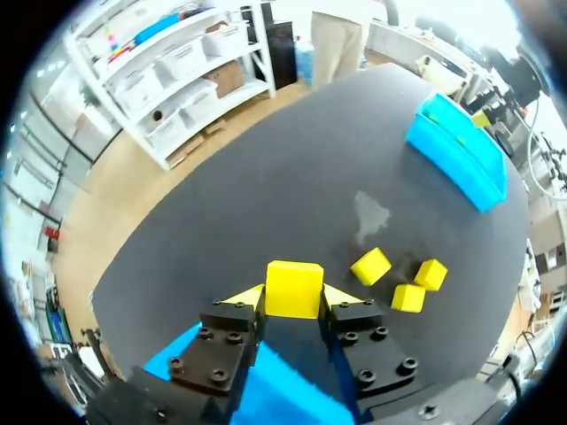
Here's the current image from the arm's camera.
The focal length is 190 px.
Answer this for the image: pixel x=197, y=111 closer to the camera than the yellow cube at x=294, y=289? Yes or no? No
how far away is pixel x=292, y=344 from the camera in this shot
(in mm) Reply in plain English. From the viewpoint of this photo, pixel x=292, y=344 is 189 mm away.
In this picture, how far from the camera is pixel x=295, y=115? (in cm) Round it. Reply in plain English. Along the camera's viewing axis, pixel x=295, y=115 is 32 cm out.
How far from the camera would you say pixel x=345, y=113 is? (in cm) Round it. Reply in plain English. The estimated depth of pixel x=345, y=113 from the camera is 31 cm.
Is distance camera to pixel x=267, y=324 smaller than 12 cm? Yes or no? No
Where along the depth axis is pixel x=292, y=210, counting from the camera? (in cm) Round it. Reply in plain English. From the viewpoint of this photo, pixel x=292, y=210 is 25 cm away.
